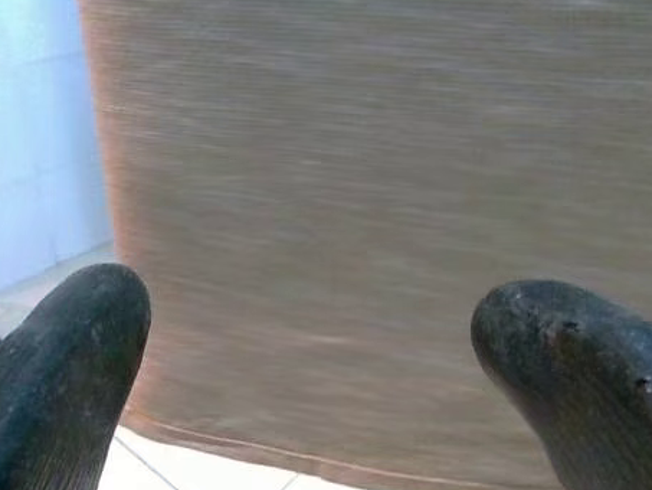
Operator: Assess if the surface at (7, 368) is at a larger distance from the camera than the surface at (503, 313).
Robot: no
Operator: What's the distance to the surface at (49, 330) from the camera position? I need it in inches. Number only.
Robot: 2.8
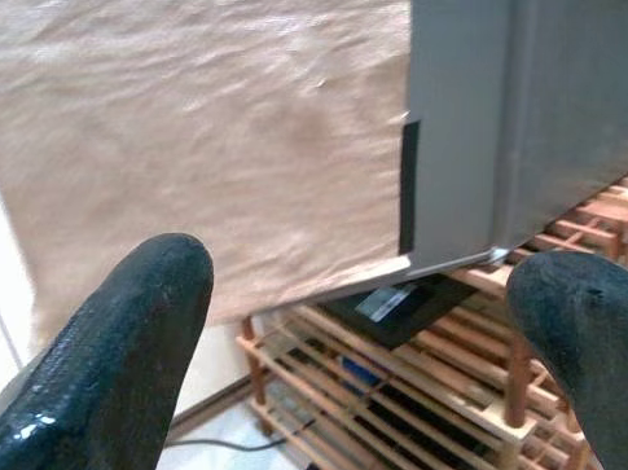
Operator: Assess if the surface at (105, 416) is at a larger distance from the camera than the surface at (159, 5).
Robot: no
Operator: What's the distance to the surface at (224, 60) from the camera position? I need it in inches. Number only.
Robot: 13.1
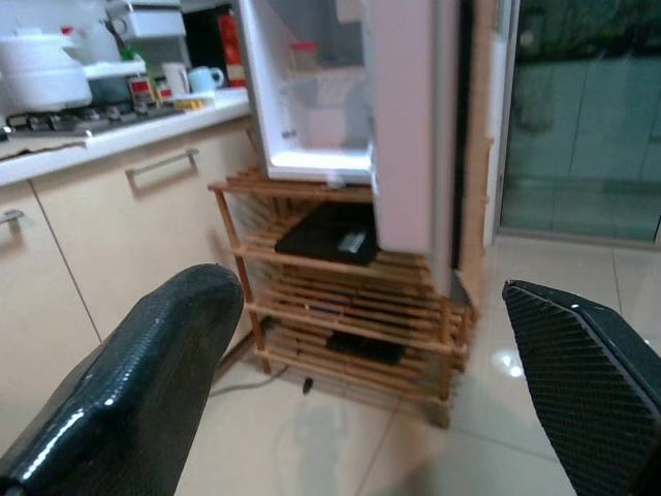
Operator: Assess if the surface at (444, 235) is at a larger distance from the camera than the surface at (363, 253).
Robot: no
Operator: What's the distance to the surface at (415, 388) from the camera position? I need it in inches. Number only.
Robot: 39.9
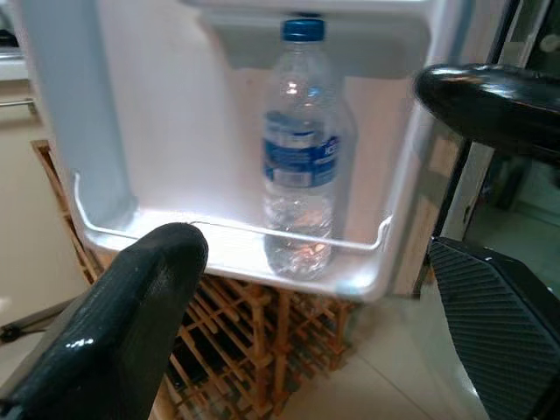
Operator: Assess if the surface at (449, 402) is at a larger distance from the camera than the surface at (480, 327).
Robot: yes
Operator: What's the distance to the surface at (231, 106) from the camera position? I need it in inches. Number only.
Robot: 14.1
